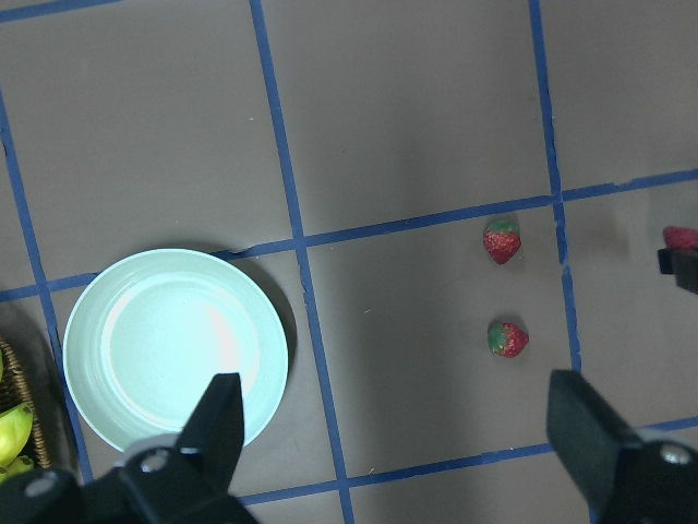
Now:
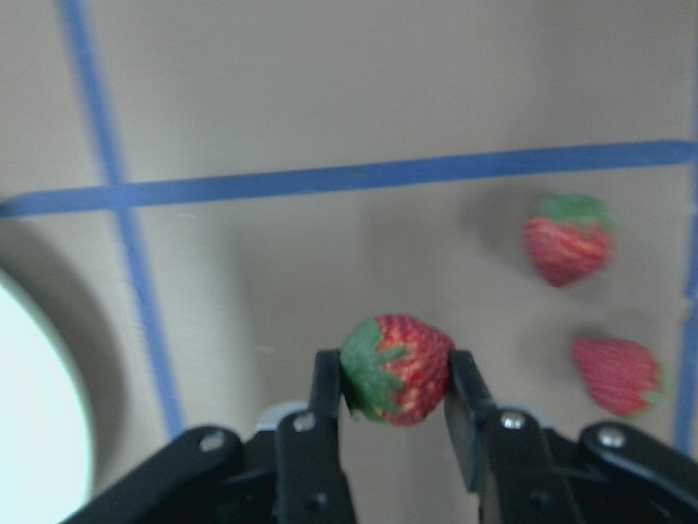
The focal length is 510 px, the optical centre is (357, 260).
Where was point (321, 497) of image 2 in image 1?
on the gripper
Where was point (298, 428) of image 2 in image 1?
on the gripper
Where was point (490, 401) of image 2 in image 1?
on the gripper
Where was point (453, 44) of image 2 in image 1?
[486, 172]
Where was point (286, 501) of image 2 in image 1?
on the gripper
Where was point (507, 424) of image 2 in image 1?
on the gripper
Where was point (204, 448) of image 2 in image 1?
on the gripper
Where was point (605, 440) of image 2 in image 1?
on the gripper
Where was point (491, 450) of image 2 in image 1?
on the gripper
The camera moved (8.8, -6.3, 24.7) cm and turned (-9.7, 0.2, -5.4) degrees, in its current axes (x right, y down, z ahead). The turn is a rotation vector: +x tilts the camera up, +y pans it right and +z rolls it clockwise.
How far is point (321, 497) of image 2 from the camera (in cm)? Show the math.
Same point in image 1: it moves with the camera, so can't triangulate
Depth by eye ≈ 8.1 cm
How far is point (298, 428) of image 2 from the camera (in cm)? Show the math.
Same point in image 1: it moves with the camera, so can't triangulate
Depth by eye ≈ 10.9 cm
